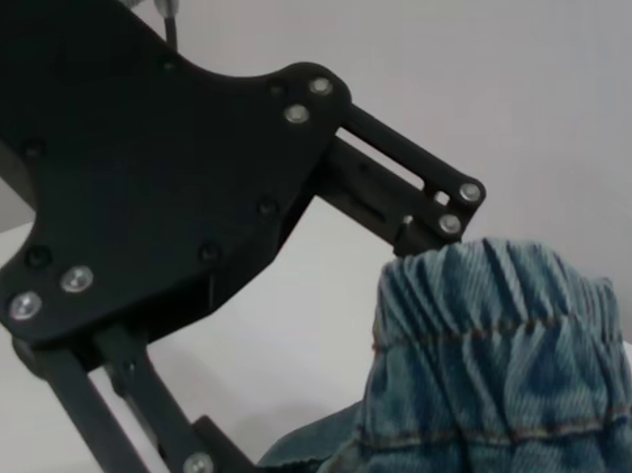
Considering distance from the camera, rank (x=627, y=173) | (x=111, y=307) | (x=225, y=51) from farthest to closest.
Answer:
1. (x=225, y=51)
2. (x=627, y=173)
3. (x=111, y=307)

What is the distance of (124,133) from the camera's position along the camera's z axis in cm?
15.5

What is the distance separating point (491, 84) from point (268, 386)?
246mm

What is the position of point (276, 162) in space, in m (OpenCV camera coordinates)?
(-0.008, -0.015, 0.158)

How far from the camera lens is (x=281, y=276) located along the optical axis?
618 mm

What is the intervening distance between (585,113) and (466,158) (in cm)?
11.5

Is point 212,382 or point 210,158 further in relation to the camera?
point 212,382

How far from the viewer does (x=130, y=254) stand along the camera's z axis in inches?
5.72

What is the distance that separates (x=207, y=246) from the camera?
0.148 metres

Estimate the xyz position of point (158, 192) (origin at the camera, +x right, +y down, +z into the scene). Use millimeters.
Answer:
(-30, -8, 151)

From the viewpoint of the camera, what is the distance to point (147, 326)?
149mm

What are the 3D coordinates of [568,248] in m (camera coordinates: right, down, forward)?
(0.169, 0.008, 0.529)

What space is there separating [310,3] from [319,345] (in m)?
0.295

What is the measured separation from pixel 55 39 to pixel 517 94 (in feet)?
1.307

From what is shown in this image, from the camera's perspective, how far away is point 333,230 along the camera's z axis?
2.215ft

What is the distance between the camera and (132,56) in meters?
0.162

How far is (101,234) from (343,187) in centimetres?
5.5

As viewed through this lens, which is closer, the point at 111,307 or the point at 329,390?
the point at 111,307

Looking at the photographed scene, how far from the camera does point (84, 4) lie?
0.543 ft

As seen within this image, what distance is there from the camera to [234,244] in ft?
0.490

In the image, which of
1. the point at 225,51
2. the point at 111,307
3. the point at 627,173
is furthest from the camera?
the point at 225,51
